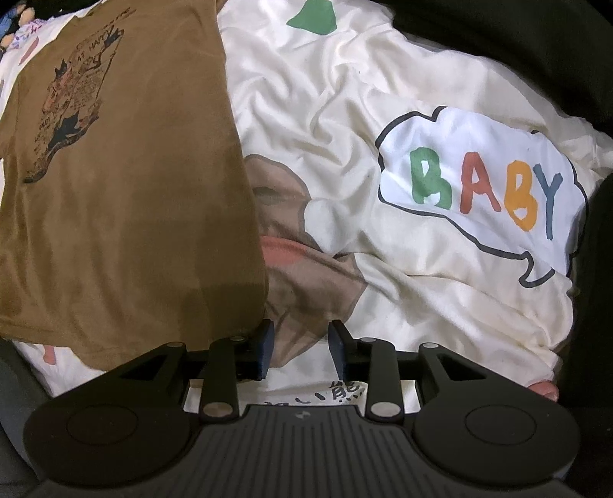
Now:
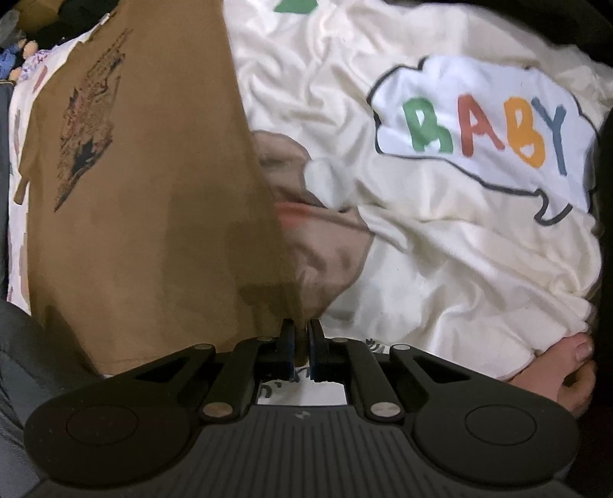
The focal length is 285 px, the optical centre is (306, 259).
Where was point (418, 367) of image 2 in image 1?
on the gripper
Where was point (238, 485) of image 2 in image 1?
on the gripper
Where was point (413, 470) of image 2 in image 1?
on the gripper
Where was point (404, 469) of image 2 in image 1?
on the gripper
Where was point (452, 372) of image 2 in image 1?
on the gripper
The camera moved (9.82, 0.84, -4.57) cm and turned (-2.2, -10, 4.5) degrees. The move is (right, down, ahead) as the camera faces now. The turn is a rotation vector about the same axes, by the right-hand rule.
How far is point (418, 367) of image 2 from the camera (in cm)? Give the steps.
Same point in image 1: it moves with the camera, so can't triangulate
Estimated depth ~ 7.3 cm
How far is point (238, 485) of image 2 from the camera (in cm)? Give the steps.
Same point in image 1: it moves with the camera, so can't triangulate
Estimated depth ~ 3.5 cm
